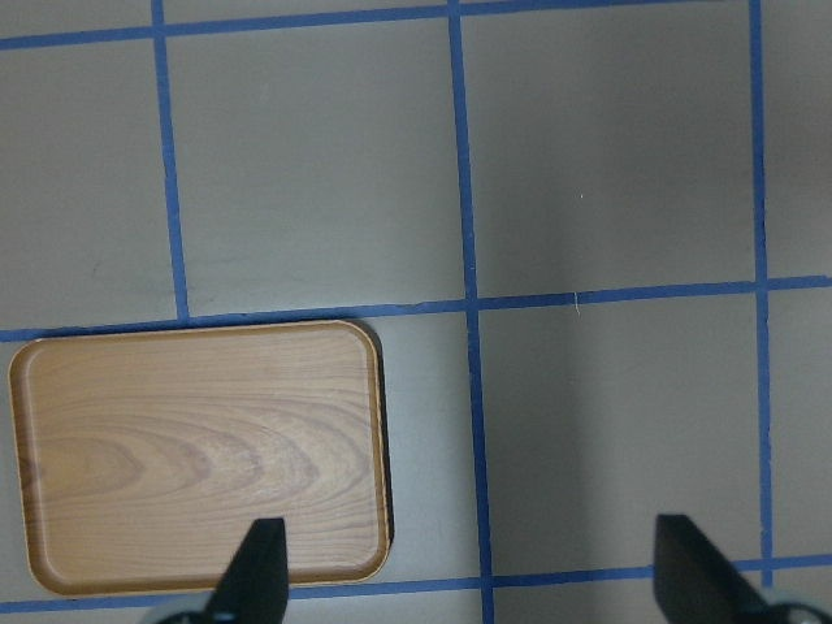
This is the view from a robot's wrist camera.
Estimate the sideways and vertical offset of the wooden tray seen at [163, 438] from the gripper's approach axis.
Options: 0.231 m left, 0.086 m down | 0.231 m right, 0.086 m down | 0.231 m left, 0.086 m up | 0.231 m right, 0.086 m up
0.231 m left, 0.086 m down
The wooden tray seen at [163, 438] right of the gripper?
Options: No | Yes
No
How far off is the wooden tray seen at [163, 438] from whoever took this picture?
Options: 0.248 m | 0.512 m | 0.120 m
0.512 m
